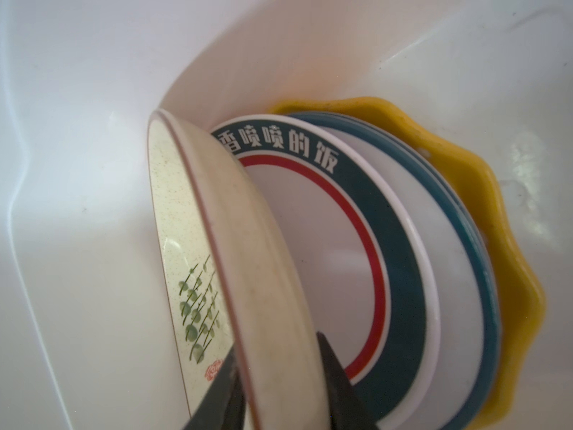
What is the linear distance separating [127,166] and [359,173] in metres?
0.131

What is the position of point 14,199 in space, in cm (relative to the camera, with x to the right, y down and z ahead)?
(-13.7, -0.7, 11.6)

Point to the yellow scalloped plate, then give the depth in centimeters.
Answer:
(513,261), 9.7 centimeters

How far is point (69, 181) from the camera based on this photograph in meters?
0.127

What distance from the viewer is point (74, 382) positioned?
0.459 feet

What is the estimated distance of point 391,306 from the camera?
101 millimetres

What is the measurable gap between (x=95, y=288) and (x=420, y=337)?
18.4cm

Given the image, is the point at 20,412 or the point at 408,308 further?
the point at 20,412

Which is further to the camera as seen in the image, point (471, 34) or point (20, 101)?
point (471, 34)

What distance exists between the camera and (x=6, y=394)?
0.393ft

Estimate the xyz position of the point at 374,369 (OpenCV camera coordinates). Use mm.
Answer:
(38, 63, 109)

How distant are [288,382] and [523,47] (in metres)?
0.170

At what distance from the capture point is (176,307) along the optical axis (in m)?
0.172

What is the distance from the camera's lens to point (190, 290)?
0.542 feet

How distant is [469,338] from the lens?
0.097m

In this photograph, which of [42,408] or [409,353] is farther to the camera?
[42,408]

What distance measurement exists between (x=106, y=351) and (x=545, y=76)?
0.278 m

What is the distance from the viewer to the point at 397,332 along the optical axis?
0.332 feet
